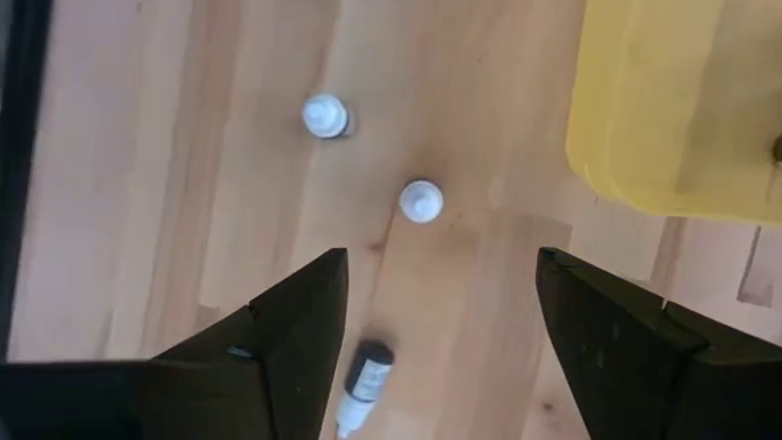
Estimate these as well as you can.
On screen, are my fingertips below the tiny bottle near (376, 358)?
No.

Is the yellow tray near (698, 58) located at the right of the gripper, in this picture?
Yes.

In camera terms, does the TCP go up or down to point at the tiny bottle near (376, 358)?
Down.

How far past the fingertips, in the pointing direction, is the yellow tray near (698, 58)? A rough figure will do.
0.12 meters.

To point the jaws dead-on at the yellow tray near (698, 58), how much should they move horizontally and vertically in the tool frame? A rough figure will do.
Right by 0.13 meters, up by 0.05 meters.

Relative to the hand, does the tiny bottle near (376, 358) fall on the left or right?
Left.

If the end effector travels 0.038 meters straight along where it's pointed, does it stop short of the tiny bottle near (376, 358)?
Yes.

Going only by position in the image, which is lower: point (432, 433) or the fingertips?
Point (432, 433).

